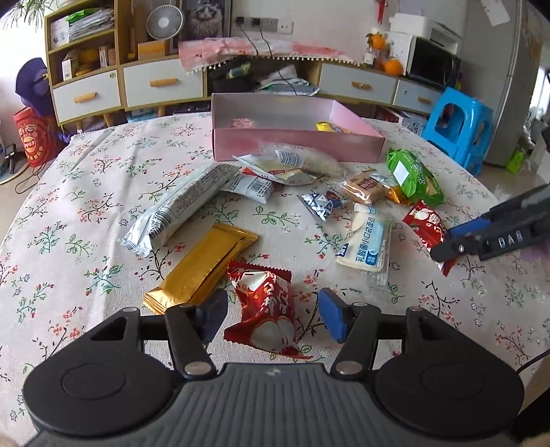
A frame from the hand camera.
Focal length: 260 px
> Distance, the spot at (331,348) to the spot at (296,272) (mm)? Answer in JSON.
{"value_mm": 67}
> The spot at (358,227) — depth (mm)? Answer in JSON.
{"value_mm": 224}
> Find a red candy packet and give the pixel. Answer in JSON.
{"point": [264, 309]}
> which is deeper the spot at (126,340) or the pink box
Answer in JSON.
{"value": "pink box"}
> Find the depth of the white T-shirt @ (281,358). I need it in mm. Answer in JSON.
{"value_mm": null}
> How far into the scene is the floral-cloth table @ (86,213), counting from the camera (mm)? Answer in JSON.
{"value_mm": 228}
